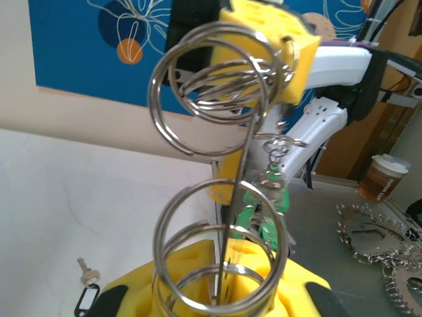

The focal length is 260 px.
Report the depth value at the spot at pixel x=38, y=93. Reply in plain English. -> Roughly 67.4 centimetres from the viewpoint.
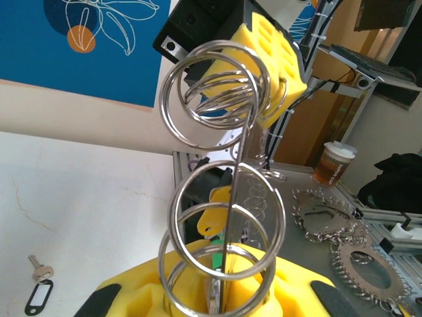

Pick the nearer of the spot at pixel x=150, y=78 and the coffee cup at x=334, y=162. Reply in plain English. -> The spot at pixel x=150, y=78 is nearer.
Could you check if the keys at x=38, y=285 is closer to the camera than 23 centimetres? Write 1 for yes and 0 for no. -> 0
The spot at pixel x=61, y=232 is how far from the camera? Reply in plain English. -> That's 44.2 centimetres.
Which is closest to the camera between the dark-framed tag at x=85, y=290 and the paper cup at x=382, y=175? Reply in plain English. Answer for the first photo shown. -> I'd say the dark-framed tag.
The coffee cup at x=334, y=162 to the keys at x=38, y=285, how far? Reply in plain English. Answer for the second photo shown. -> Estimated: 77.8 centimetres.
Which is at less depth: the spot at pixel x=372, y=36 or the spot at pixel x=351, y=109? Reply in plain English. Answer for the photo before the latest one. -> The spot at pixel x=351, y=109 is closest.
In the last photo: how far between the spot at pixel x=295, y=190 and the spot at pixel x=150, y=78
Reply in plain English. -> Roughly 51.1 centimetres in a straight line.
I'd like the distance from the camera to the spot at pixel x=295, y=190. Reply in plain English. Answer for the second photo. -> It's about 75.9 centimetres away.
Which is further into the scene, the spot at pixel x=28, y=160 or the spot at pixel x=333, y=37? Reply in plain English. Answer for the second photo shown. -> Probably the spot at pixel x=333, y=37.
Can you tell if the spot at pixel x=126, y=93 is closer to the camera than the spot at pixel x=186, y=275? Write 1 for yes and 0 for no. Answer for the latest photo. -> 0
